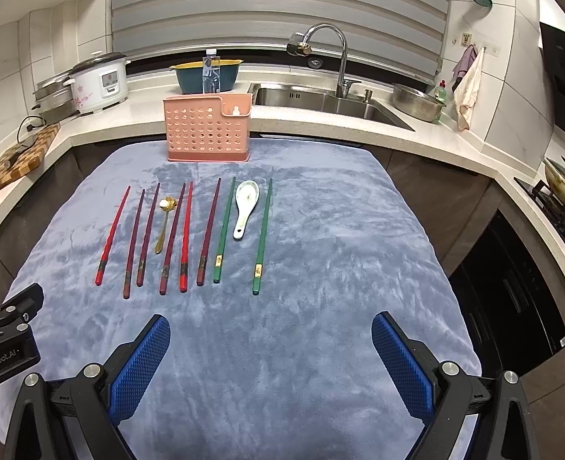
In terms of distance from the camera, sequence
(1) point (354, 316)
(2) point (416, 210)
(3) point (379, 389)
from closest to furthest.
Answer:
(3) point (379, 389), (1) point (354, 316), (2) point (416, 210)

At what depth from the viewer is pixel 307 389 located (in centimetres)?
20.4

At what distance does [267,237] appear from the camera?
1.144ft

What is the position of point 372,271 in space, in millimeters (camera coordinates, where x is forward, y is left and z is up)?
(315, -120, -53)

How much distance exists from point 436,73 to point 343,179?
117.6 centimetres

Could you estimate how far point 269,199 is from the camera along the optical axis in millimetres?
407

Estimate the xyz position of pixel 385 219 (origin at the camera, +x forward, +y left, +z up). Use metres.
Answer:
(0.402, -0.175, 0.020)

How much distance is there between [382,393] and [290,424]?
98 millimetres

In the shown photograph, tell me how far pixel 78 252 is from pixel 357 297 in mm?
407

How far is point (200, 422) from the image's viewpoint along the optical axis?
0.168 metres

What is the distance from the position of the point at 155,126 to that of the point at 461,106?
46.25 inches

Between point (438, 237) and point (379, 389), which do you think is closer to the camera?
point (379, 389)

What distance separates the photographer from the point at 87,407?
0.137 feet

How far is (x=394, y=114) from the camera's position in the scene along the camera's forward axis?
2.905 ft

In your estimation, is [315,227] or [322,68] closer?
[315,227]

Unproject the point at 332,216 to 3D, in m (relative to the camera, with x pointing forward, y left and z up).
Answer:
(0.389, -0.079, 0.021)

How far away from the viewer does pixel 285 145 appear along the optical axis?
1.928ft

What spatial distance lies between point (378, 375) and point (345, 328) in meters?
0.066

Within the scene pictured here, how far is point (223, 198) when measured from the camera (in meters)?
0.412

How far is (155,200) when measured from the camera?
0.397m

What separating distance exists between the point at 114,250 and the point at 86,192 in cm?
22.6

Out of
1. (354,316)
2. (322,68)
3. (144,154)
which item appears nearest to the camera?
(354,316)

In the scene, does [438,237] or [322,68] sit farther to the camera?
[322,68]
